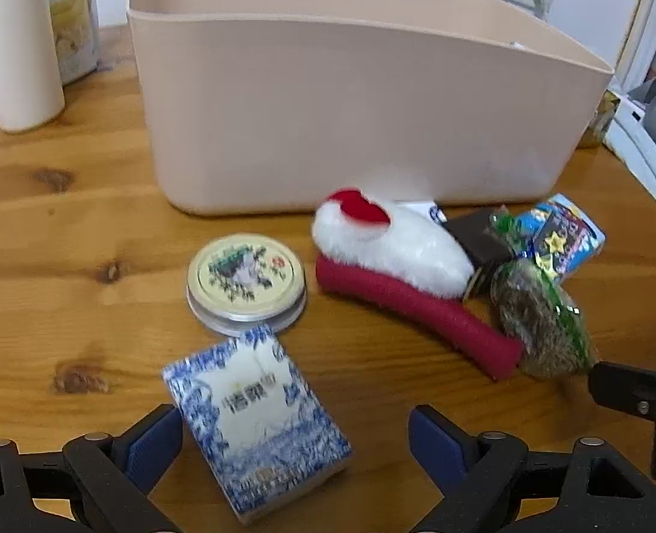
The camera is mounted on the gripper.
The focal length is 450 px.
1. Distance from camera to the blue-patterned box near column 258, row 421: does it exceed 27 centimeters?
No
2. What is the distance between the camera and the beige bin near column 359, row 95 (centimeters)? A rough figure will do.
20 centimeters
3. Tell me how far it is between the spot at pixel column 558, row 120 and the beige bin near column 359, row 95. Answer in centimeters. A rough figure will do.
13 centimeters
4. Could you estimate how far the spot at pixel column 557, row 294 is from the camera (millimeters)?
177 millimeters
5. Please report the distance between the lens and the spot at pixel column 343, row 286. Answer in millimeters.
195 millimeters
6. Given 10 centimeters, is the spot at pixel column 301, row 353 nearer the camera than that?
No
